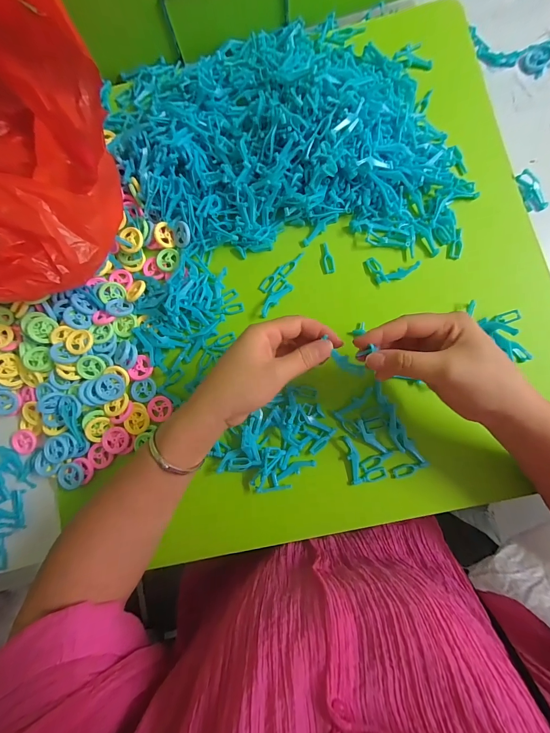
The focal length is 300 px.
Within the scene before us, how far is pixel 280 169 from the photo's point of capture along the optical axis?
1.114 feet

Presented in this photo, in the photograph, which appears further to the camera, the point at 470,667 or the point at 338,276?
the point at 338,276

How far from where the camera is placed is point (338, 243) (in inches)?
14.43

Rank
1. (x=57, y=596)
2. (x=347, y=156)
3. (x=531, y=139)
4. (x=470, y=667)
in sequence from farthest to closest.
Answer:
(x=531, y=139) > (x=347, y=156) > (x=57, y=596) > (x=470, y=667)

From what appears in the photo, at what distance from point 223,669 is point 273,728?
0.158 ft

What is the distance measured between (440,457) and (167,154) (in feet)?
1.540

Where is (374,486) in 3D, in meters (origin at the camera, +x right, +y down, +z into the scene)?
(0.123, 0.149, 0.376)

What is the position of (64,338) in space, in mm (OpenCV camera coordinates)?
(-239, -31, 345)

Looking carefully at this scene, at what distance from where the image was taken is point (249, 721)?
177mm

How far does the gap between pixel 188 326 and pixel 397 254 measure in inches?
10.31

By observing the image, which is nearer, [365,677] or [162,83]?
[365,677]

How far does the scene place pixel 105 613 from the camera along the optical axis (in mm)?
257

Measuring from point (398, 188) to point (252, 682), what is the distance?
1.525 feet

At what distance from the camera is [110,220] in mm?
314

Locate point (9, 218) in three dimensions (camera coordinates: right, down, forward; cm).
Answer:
(-23.0, -12.8, 26.3)

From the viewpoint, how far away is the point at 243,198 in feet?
1.178

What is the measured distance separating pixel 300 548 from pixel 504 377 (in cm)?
26.4

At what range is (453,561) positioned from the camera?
0.334 m

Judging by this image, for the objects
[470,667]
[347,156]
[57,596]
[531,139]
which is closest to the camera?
[470,667]

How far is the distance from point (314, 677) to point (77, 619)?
0.596 feet

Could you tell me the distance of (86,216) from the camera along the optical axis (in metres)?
0.282

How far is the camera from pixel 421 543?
0.343 m

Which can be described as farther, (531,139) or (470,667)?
(531,139)
